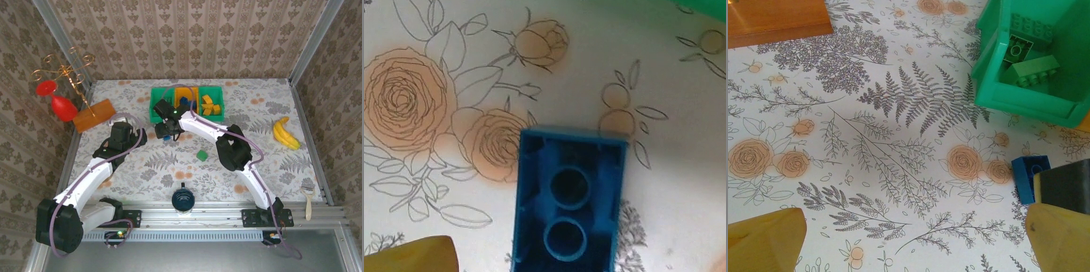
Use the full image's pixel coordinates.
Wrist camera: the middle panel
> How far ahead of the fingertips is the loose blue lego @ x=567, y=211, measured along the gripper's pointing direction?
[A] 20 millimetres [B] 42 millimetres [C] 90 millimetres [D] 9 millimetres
A
